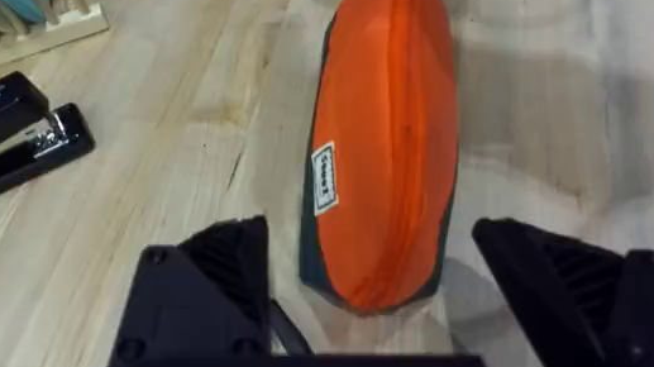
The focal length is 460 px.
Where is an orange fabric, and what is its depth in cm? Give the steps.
Position in the image: (387, 94)
Opposite edges: (314, 136), (457, 136)
Span in the image = 457 - 314 = 143 px
Real span ~ 7.1 cm
Depth = focal length * real span / span in the image = 460 * 7.1 / 143 = 22.8 cm
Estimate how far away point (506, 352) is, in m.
0.238
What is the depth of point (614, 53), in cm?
32.2
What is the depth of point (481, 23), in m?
0.347
